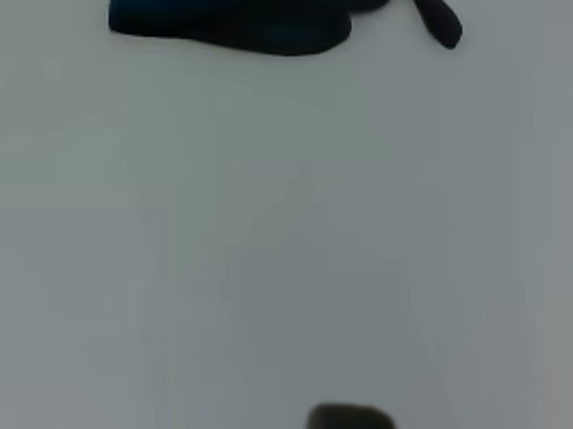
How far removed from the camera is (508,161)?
1.875 ft

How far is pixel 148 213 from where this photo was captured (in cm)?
54.2

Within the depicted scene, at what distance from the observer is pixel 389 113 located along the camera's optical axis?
0.577 metres

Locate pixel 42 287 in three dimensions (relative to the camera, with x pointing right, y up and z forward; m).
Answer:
(-0.097, -0.029, 0.521)

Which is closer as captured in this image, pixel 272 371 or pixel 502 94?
pixel 272 371

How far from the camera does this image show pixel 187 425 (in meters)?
0.500

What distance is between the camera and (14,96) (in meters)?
0.562

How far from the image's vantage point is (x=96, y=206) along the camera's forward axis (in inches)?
21.27

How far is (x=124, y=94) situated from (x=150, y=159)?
0.116 ft

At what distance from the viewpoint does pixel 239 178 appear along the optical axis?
0.554m

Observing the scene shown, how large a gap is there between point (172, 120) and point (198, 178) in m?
0.031

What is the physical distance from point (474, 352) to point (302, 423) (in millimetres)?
74

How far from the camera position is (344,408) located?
510 millimetres

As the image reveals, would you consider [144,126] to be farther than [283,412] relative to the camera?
Yes

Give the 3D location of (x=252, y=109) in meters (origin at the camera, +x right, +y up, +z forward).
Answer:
(-0.014, 0.045, 0.572)

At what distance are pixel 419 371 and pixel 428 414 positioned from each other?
1.7cm

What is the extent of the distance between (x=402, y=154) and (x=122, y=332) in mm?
143

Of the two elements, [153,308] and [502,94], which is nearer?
[153,308]

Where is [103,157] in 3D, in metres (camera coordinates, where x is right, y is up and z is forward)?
(-0.077, 0.024, 0.552)

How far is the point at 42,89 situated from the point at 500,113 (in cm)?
19.7

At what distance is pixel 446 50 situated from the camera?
596 millimetres
